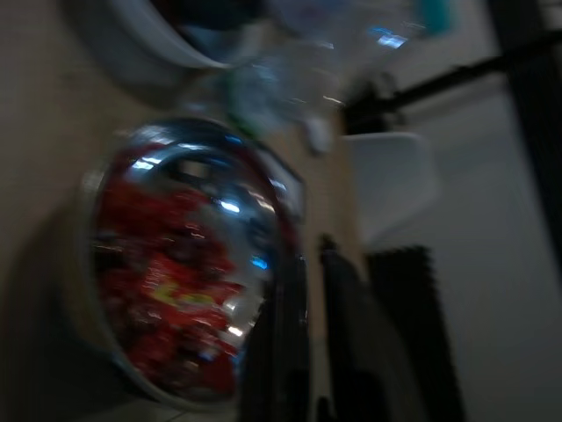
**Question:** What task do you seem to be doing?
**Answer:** Picking wrapped items from a bowl

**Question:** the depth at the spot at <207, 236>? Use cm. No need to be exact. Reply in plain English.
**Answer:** The spot at <207, 236> lies at roughly 29 centimetres from the camera.

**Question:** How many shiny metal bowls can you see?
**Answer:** One

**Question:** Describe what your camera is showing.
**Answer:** A dark, blurry view shows a shiny metal bowl holding red wrapped items on a tabletop, with dark gripper fingers beside it and white and clear plastic items further back.

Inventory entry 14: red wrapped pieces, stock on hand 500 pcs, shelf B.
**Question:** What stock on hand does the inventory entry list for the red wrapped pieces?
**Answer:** The entry lists 500 pcs on hand.

